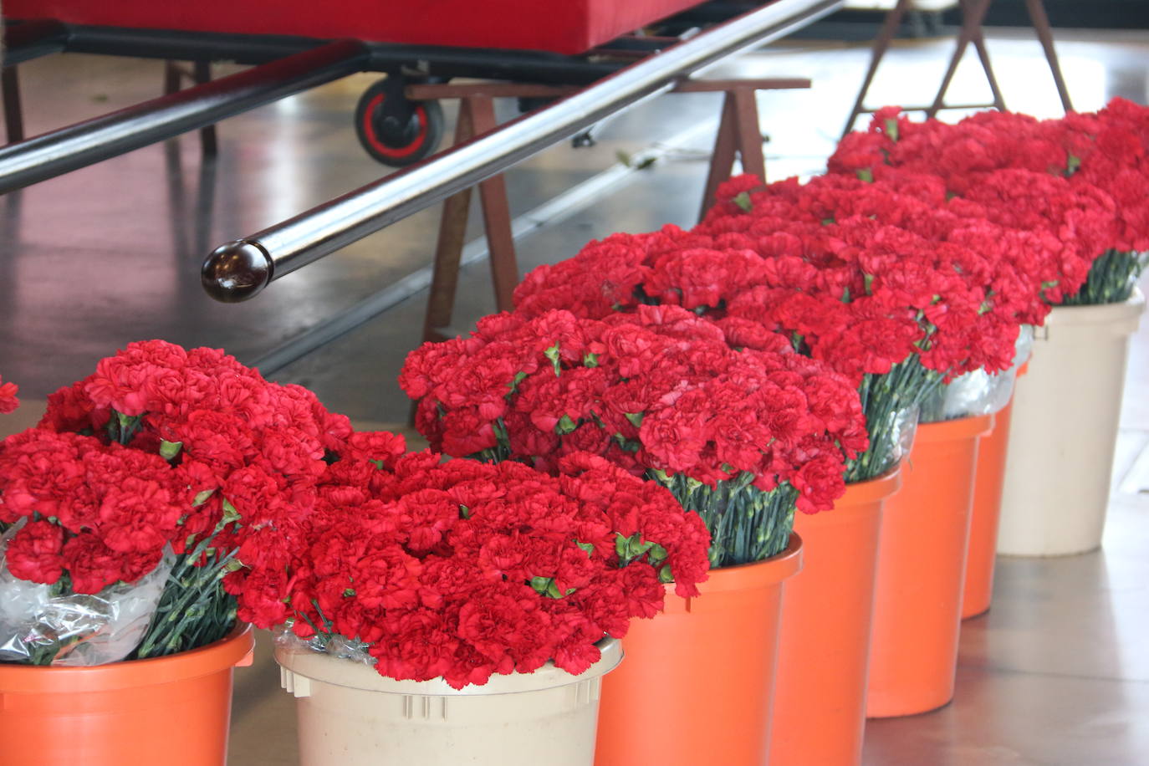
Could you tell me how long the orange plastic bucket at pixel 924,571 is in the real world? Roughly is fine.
Around 0.3 m long.
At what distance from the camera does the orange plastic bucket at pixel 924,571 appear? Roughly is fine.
2.5 m, roughly.
